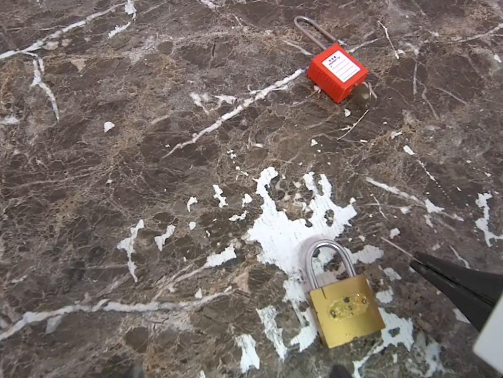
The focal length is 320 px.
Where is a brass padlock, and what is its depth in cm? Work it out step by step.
Position in the image: (347, 309)
Opposite edges: (311, 299), (366, 279)
Size in the image = √((366 - 311)² + (299 - 279)²) = 59 px
Actual size ≈ 4.6 cm
Distance = focal length · actual size / size in the image = 320 · 4.6 / 59 = 24.9 cm
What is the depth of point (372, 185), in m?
0.296
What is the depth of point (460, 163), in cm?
31.6
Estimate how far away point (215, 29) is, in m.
0.346
